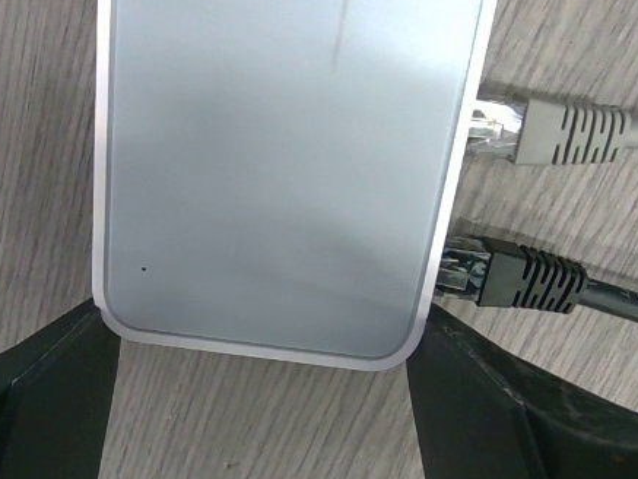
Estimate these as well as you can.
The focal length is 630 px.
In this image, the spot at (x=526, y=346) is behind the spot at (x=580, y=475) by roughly 9.2 cm.
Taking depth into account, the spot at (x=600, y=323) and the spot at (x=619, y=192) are 3.3 cm apart.
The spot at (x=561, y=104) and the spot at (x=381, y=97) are 4.3 cm apart.
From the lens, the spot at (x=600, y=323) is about 15.8 cm away.
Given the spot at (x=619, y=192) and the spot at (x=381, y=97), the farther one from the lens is the spot at (x=619, y=192).
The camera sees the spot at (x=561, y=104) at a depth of 13.3 cm.
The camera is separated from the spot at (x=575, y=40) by 13.5 cm.
